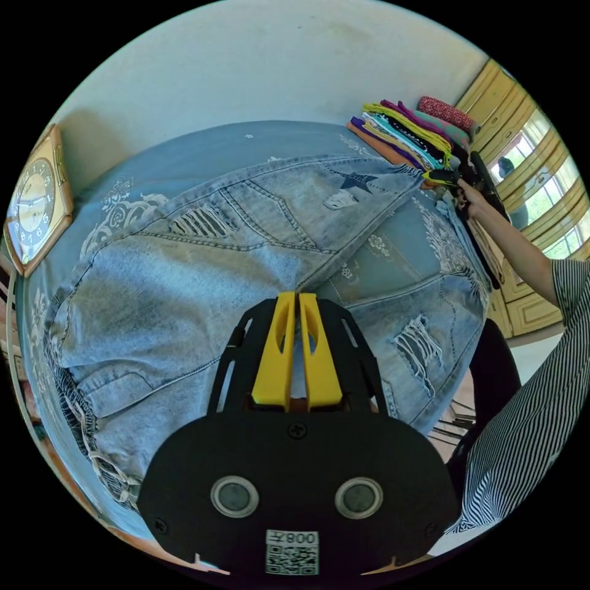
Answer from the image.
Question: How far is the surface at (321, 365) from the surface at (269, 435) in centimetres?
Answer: 3.8 cm

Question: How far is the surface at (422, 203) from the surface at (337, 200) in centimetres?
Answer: 34.9 cm

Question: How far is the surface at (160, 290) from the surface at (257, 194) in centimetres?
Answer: 23.3 cm

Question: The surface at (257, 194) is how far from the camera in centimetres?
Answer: 28.0 cm

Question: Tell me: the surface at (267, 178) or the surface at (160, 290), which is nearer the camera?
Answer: the surface at (160, 290)

